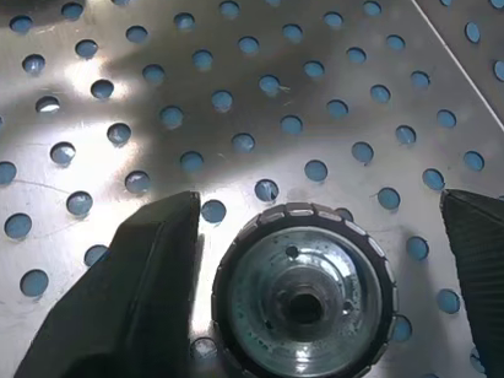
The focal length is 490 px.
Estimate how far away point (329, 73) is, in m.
0.14
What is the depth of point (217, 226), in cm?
11.8
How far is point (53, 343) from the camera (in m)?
0.06
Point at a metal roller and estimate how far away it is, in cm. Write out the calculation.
Location: (298, 298)
Edges: (225, 255), (384, 350)
Apparent size = sqrt((384 - 225)^2 + (350 - 255)^2) = 185 px
Physical size ≈ 3.6 cm
Distance = focal length * physical size / apparent size = 490 * 3.6 / 185 = 9.5 cm
